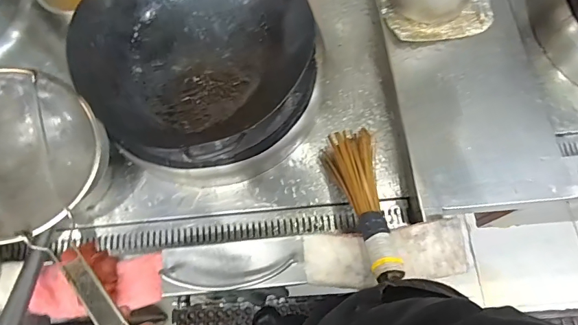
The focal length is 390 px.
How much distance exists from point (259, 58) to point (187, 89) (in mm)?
153

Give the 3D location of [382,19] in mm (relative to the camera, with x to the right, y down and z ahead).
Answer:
(209, -321, 872)

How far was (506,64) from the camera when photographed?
2.674ft

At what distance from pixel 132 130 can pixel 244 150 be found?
0.214m

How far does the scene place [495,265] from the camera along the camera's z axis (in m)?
1.422

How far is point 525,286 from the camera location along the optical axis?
1.408 m

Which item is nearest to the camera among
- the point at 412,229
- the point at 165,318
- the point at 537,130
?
the point at 412,229

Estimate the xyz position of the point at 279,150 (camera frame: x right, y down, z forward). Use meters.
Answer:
(-0.020, -0.027, 0.850)

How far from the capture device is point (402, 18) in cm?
85.9

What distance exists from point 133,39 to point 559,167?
861 mm

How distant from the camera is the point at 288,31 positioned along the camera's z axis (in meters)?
0.741

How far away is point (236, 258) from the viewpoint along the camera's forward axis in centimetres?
71.4

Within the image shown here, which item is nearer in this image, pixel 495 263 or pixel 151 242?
pixel 151 242

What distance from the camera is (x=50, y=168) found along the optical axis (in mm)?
545

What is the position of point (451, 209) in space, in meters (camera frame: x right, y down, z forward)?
(0.307, 0.088, 0.733)

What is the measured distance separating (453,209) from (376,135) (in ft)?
0.720

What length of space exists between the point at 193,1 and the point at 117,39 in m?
0.184

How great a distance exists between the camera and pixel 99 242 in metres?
0.780

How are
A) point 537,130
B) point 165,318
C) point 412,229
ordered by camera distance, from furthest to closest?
point 165,318
point 537,130
point 412,229

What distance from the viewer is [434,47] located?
83.8 cm

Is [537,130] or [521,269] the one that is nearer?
[537,130]

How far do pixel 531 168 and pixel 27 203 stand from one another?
0.844 m

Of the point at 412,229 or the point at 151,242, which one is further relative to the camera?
the point at 151,242
